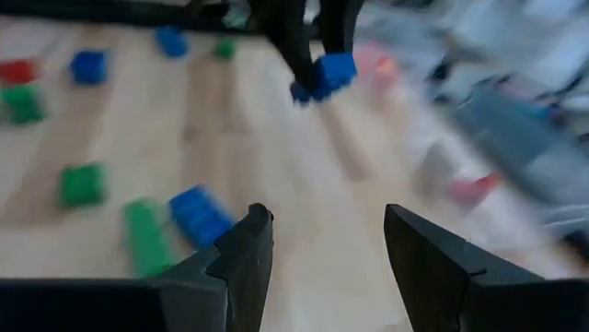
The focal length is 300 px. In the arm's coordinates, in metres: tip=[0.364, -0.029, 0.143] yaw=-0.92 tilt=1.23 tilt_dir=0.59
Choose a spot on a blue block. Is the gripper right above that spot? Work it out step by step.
Blue block: at (203, 221)
Going straight down, the gripper lands: below the image
Error right in the image ≈ -0.070 m
Error up in the image ≈ 0.087 m
Image right, in the arm's axes = (cos(yaw), sin(yaw)) = (cos(-0.92), sin(-0.92)) = (0.606, -0.796)
Image up, in the arm's axes = (-sin(yaw), cos(yaw)) = (0.796, 0.606)
Move = error right · image right + error up · image up = -0.070 · (0.606, -0.796) + 0.087 · (0.796, 0.606) = (0.027, 0.108) m
Target = tip + move = (0.364, -0.029) + (0.027, 0.108) = (0.391, 0.079) m
Distance to move = √(0.027² + 0.108²) = 0.111 m
Lined up (within 0.02 m)? 0.111 ≥ 0.02, so no
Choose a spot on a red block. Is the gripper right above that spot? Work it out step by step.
Red block: at (17, 69)
Going straight down, the gripper lands: below the image
Error right in the image ≈ -0.333 m
Error up in the image ≈ 0.274 m
Image right, in the arm's axes = (cos(yaw), sin(yaw)) = (cos(-0.92), sin(-0.92)) = (0.606, -0.796)
Image up, in the arm's axes = (-sin(yaw), cos(yaw)) = (0.796, 0.606)
Move = error right · image right + error up · image up = -0.333 · (0.606, -0.796) + 0.274 · (0.796, 0.606) = (0.016, 0.431) m
Target = tip + move = (0.364, -0.029) + (0.016, 0.431) = (0.380, 0.402) m
Distance to move = √(0.016² + 0.431²) = 0.431 m
Lined up (within 0.02 m)? 0.431 ≥ 0.02, so no
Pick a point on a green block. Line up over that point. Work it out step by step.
Green block: at (142, 211)
Going straight down, the gripper lands: below the image
Error right in the image ≈ -0.115 m
Error up in the image ≈ 0.082 m
Image right, in the arm's axes = (cos(yaw), sin(yaw)) = (cos(-0.92), sin(-0.92)) = (0.606, -0.796)
Image up, in the arm's axes = (-sin(yaw), cos(yaw)) = (0.796, 0.606)
Move = error right · image right + error up · image up = -0.115 · (0.606, -0.796) + 0.082 · (0.796, 0.606) = (-0.004, 0.141) m
Target = tip + move = (0.364, -0.029) + (-0.004, 0.141) = (0.360, 0.112) m
Distance to move = √((-0.004)² + 0.141²) = 0.141 m
Already lined up (within 0.02 m)? 0.141 ≥ 0.02, so no
